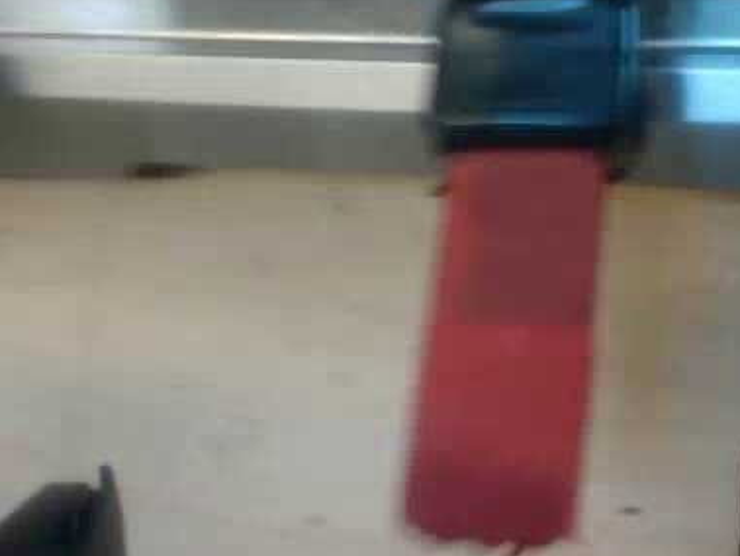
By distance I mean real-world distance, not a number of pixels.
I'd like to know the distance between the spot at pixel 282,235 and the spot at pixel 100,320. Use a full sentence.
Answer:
The vector from the spot at pixel 282,235 to the spot at pixel 100,320 has a length of 2.2 in.
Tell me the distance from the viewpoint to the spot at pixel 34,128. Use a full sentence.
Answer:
The z-distance from the camera to the spot at pixel 34,128 is 11.7 in.
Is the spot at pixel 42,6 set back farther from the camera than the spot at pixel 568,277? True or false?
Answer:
True.
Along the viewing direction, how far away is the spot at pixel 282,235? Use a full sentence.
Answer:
From the look of it, the spot at pixel 282,235 is 12.8 in from the camera.
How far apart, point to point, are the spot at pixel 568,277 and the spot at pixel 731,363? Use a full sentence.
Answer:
The spot at pixel 568,277 and the spot at pixel 731,363 sit about 5.2 in from each other.
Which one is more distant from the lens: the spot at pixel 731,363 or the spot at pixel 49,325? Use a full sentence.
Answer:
Of the spot at pixel 731,363 and the spot at pixel 49,325, the one sitting further away is the spot at pixel 49,325.
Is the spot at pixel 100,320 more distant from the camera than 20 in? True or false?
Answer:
False.
